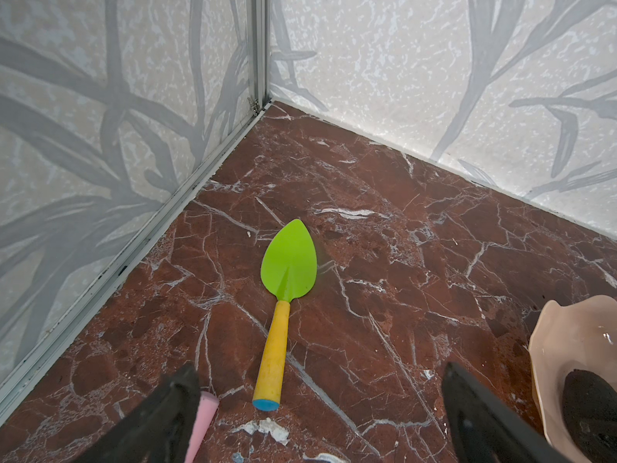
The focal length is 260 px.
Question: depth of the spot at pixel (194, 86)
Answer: Somewhere near 39.9 centimeters.

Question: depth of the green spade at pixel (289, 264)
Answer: Somewhere near 33.9 centimeters.

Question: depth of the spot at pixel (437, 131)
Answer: Somewhere near 49.5 centimeters.

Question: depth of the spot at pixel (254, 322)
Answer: Somewhere near 30.7 centimeters.

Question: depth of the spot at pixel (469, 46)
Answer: Somewhere near 38.7 centimeters.

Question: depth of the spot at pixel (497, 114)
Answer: Somewhere near 43.6 centimeters.

